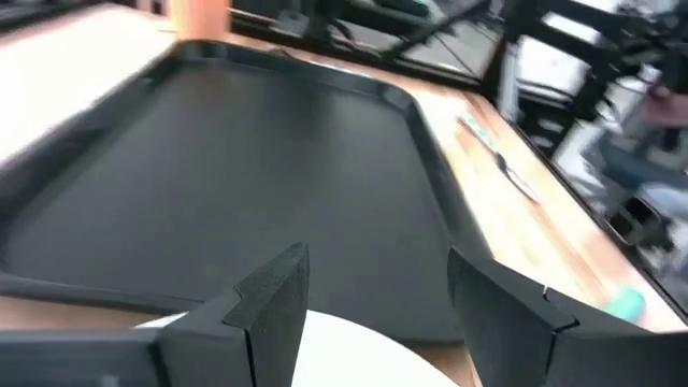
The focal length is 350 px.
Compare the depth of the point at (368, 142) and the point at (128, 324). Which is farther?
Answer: the point at (368, 142)
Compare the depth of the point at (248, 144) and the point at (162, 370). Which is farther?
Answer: the point at (248, 144)
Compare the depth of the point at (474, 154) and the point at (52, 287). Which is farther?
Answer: the point at (474, 154)
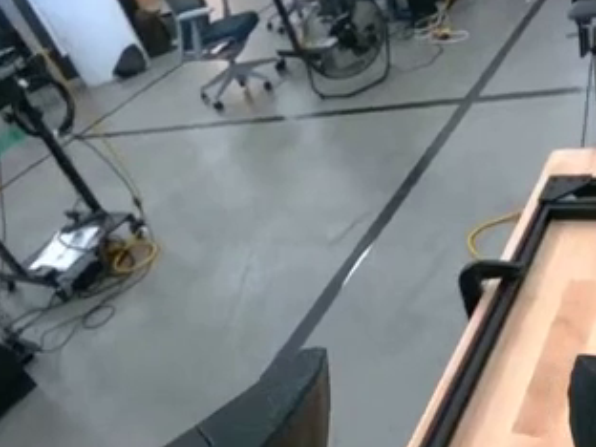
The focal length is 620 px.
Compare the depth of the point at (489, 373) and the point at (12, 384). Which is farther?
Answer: the point at (12, 384)
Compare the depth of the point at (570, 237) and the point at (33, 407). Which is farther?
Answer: the point at (33, 407)
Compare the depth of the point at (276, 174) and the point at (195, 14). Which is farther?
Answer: the point at (195, 14)
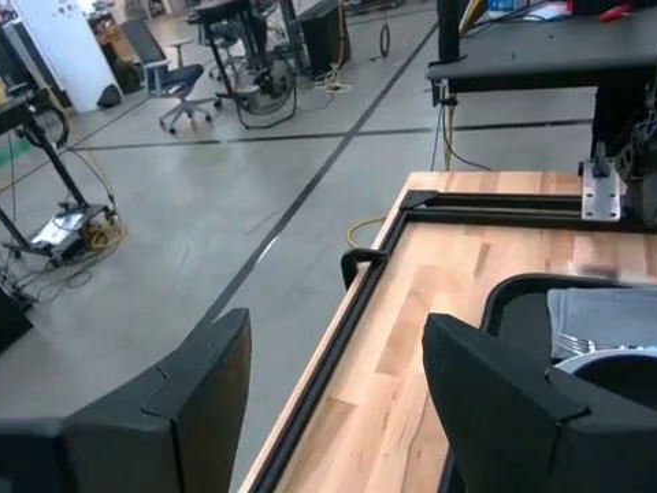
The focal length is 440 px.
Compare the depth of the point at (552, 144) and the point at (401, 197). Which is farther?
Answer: the point at (552, 144)
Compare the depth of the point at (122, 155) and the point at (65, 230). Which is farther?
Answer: the point at (122, 155)
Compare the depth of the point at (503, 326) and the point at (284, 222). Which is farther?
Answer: the point at (284, 222)
